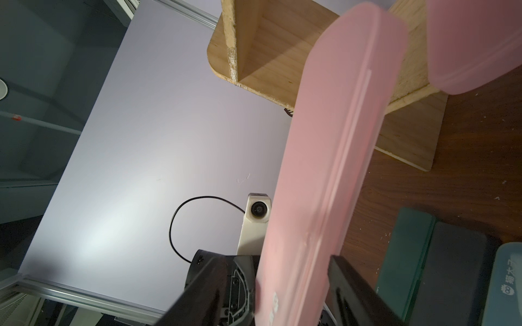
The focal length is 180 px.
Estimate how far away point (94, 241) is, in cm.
62.7
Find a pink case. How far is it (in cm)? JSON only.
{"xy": [474, 28], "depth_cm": 12.6}
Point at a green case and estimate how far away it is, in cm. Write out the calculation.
Pixel: (405, 258)
Edge pixels: (384, 258), (422, 269)
Apparent span = √((422 − 384)² + (269 − 258)²) = 40 px
Physical span ≈ 7.2 cm
Depth = focal length × physical span / apparent span = 180 × 7.2 / 40 = 32.4 cm
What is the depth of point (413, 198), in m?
0.391
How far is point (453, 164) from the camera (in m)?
0.336
